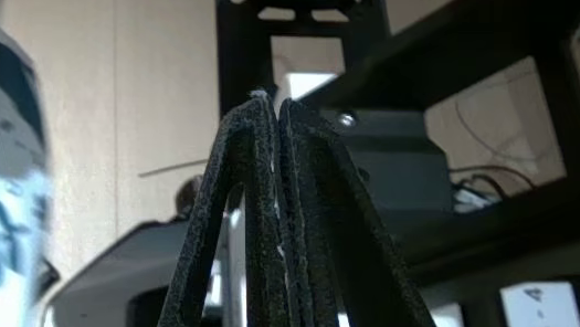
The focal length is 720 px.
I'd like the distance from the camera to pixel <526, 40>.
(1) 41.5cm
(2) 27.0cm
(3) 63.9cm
2
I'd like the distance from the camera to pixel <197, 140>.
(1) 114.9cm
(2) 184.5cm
1
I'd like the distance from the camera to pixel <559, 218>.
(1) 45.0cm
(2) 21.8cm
2
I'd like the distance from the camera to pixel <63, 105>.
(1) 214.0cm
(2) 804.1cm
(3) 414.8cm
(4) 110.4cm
4
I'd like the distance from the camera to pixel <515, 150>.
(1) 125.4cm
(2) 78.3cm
1
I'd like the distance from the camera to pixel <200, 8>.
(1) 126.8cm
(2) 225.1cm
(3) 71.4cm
1
